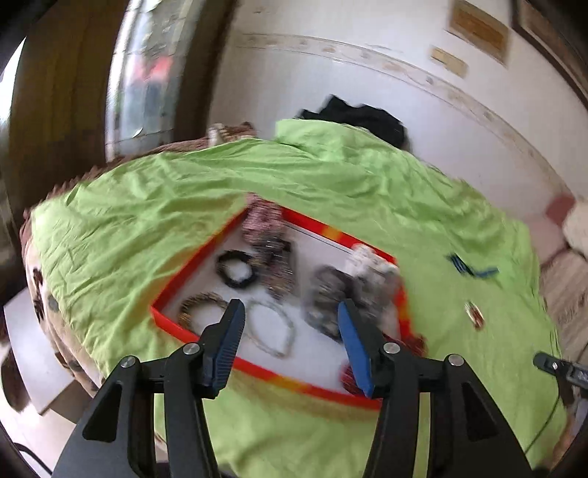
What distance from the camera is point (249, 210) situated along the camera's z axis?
330 millimetres

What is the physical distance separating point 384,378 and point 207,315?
183 mm

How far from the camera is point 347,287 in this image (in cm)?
23.7

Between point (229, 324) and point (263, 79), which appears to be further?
point (263, 79)

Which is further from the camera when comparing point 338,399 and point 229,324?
point 338,399

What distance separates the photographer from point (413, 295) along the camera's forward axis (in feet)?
1.12

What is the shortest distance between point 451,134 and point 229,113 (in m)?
1.08

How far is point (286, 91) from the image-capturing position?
0.87 meters

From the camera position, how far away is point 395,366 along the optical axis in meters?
0.06

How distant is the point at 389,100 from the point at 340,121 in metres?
0.29

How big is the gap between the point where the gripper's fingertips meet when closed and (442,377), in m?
0.09

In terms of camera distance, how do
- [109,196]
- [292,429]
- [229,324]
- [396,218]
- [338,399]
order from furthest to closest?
[396,218], [109,196], [338,399], [292,429], [229,324]

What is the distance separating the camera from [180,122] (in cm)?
86.5

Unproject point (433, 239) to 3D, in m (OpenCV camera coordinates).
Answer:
(0.393, -0.019, 0.548)

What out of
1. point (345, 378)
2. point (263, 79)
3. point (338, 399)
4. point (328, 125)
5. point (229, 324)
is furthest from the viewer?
point (263, 79)

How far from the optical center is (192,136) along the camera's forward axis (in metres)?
0.98

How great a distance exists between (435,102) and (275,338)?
1.03 metres

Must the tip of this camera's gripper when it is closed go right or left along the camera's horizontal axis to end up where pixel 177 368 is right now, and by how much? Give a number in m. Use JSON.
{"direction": "left", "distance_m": 0.040}

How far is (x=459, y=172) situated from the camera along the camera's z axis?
0.76 metres

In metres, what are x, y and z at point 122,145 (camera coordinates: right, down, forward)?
(-0.690, -0.408, 0.655)

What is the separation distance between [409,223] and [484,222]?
1.021 feet

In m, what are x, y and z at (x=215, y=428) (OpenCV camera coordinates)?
(-0.059, 0.140, 0.125)

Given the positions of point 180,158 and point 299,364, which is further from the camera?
point 180,158

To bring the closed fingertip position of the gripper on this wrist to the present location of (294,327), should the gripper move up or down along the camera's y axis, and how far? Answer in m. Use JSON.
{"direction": "down", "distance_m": 0.050}

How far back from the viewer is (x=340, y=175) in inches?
23.32

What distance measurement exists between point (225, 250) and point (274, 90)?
958 mm

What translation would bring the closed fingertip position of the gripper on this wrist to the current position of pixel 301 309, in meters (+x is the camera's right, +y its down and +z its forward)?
(0.010, 0.036, 0.118)
